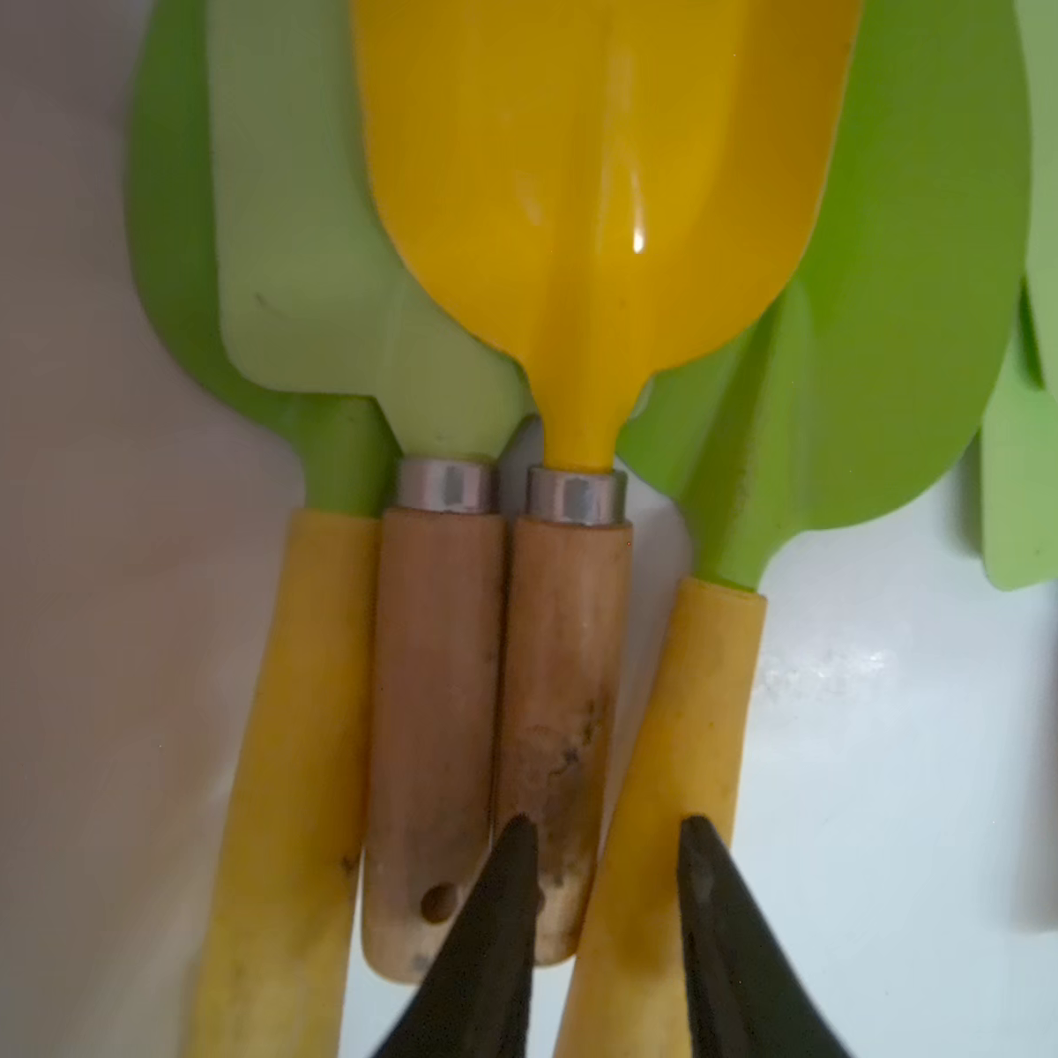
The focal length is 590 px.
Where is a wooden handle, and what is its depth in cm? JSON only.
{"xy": [569, 582], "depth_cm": 9.6}
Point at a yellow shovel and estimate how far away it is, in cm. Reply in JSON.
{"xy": [599, 145], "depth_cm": 8.5}
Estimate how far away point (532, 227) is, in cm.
8.9
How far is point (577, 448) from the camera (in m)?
0.098
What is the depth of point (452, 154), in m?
0.086
